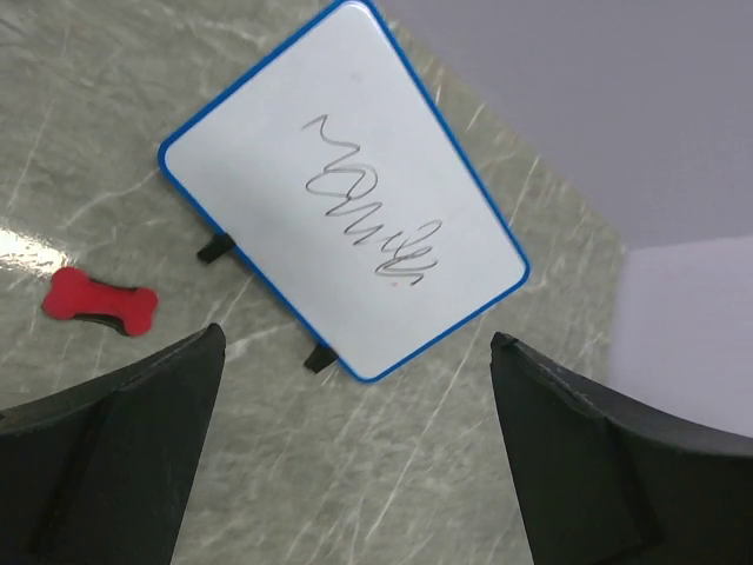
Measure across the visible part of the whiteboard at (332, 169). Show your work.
Physical span: about 29.8 cm
Edges: (251, 68), (459, 326)
Span in pixels = sqrt((459 - 251)^2 + (326 - 68)^2) = 331 px
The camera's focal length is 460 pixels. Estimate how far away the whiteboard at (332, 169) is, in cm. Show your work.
Distance from the camera = focal length * physical span / span in pixels = 460 * 29.8 / 331 = 41.4 cm
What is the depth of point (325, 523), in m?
0.472
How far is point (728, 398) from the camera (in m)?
0.757
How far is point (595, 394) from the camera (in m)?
0.092
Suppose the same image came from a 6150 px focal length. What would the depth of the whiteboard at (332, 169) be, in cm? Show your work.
Distance from the camera = focal length * physical span / span in pixels = 6150 * 29.8 / 331 = 553.7 cm
